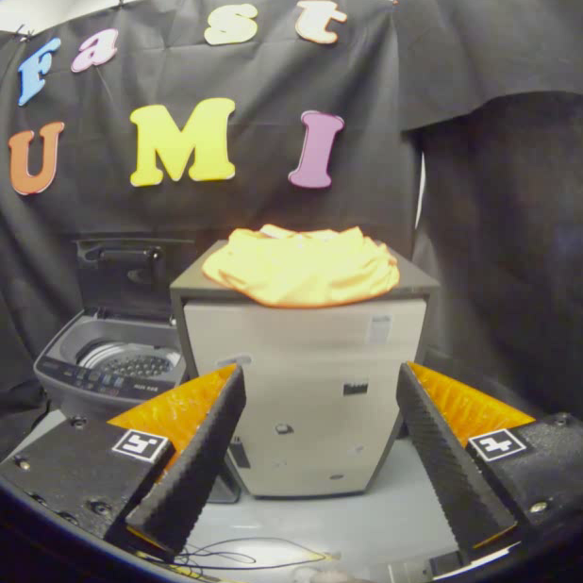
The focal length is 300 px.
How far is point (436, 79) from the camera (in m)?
0.685
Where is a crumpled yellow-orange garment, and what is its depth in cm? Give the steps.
Location: (303, 265)
Edges: (198, 263), (398, 270)
Span in pixels = sqrt((398 - 198)**2 + (270 - 263)**2) = 200 px
Actual span ~ 29.9 cm
Depth = focal length * actual span / span in pixels = 300 * 29.9 / 200 = 44.9 cm
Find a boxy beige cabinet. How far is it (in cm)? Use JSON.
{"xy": [308, 397], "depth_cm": 46.2}
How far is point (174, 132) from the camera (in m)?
0.827
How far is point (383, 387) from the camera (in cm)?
47.7
